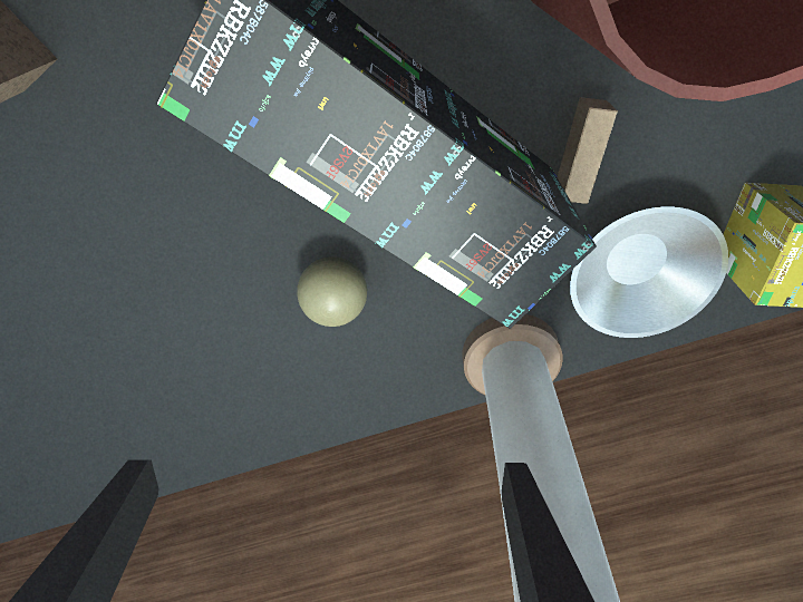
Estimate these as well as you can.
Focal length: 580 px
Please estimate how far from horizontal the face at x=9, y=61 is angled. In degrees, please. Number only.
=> 90
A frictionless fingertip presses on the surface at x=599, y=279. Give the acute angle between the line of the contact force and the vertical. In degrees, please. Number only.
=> 39
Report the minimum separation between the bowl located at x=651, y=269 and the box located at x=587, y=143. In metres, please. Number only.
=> 0.024
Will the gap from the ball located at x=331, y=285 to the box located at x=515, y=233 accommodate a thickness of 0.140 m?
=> No
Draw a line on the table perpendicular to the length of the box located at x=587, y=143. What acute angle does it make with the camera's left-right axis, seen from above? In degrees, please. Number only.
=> 6
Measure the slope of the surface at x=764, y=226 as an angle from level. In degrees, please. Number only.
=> 90
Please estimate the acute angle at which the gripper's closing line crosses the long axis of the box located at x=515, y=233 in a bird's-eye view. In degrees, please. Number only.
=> 36
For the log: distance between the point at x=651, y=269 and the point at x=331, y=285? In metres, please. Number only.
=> 0.268
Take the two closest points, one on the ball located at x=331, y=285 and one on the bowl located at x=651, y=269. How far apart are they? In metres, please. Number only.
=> 0.163
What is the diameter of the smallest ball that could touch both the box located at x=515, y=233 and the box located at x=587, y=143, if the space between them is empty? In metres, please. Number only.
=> 0.006
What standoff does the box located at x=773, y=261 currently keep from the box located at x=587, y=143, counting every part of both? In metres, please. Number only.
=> 0.125
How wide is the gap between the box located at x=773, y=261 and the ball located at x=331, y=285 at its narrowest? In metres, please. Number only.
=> 0.289
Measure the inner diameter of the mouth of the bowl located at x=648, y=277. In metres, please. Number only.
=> 0.113
